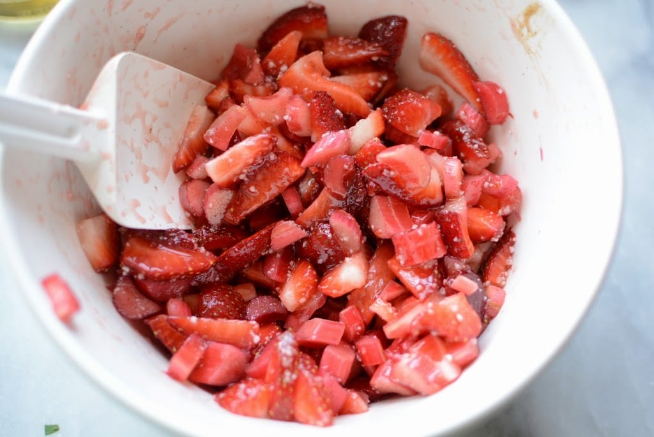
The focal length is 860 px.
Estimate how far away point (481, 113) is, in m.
0.31
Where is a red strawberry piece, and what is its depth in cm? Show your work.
Pixel: (319, 81)
Edge pixels: (289, 66), (370, 111)
Size in the image = √((370 - 289)² + (111 - 66)²) = 93 px
True size ≈ 3.3 cm
Distance from the camera = focal length · true size / size in the image = 860 · 3.3 / 93 = 30.5 cm
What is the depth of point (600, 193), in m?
0.26
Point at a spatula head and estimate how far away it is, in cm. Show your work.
Pixel: (140, 140)
Edge pixels: (136, 227), (143, 56)
Size in the image = √((143 - 136)² + (227 - 56)²) = 171 px
True size ≈ 5.7 cm
Distance from the camera = focal length · true size / size in the image = 860 · 5.7 / 171 = 28.7 cm
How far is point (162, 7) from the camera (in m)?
0.29
